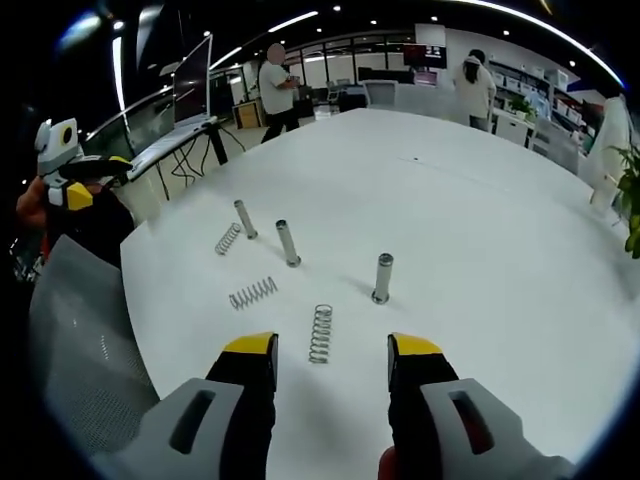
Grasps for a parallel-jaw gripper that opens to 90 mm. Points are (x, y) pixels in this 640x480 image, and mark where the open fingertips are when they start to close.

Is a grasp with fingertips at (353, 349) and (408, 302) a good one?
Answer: No

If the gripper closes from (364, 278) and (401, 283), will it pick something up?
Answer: Yes

